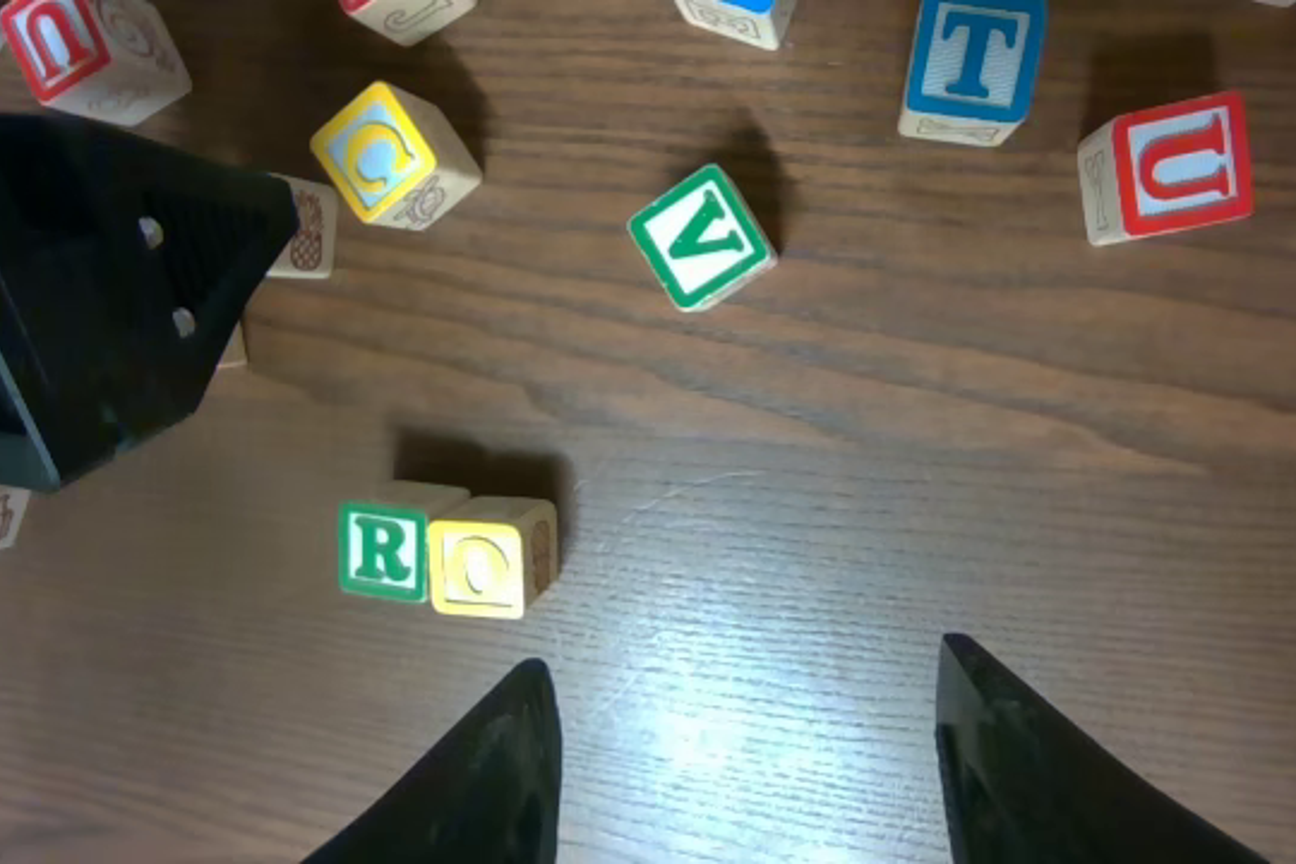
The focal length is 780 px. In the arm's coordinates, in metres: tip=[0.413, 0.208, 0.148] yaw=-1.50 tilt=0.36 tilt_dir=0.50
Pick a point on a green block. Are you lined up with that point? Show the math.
Green block: at (697, 236)
Going straight down, the gripper lands at: (802, 489)
Gap right in the image ≈ -0.028 m
Gap up in the image ≈ 0.074 m
Image right, in the arm's axes = (cos(yaw), sin(yaw)) = (cos(-1.50), sin(-1.50)) = (0.071, -0.997)
Image up, in the arm's axes = (-sin(yaw), cos(yaw)) = (0.997, 0.071)
Move = gap right · image right + gap up · image up = -0.028 · (0.071, -0.997) + 0.074 · (0.997, 0.071) = (0.072, 0.033) m
New position = tip + move = (0.413, 0.208) + (0.072, 0.033) = (0.485, 0.241) m
Length of the move = √(0.072² + 0.033²) = 0.079 m
Lined up (within 0.02 m)? 0.079 ≥ 0.02, so no
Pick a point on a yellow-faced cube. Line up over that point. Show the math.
Yellow-faced cube: at (392, 154)
Going straight down, the gripper lands at: (802, 489)
Gap right in the image ≈ -0.116 m
Gap up in the image ≈ 0.098 m
Image right, in the arm's axes = (cos(yaw), sin(yaw)) = (cos(-1.50), sin(-1.50)) = (0.071, -0.997)
Image up, in the arm's axes = (-sin(yaw), cos(yaw)) = (0.997, 0.071)
Move = gap right · image right + gap up · image up = -0.116 · (0.071, -0.997) + 0.098 · (0.997, 0.071) = (0.089, 0.123) m
New position = tip + move = (0.413, 0.208) + (0.089, 0.123) = (0.502, 0.331) m
Length of the move = √(0.089² + 0.123²) = 0.152 m
Lined up before the move (within 0.02 m)? 0.152 ≥ 0.02, so no
